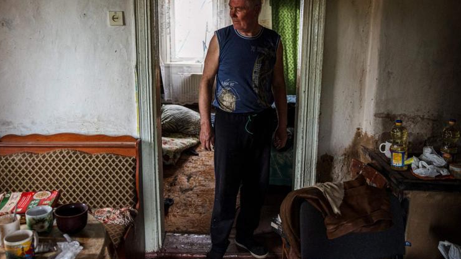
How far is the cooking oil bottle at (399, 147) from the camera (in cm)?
200.6
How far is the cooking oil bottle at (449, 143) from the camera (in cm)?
204.9
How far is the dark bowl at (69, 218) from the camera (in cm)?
134.8
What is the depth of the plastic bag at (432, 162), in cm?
187.9
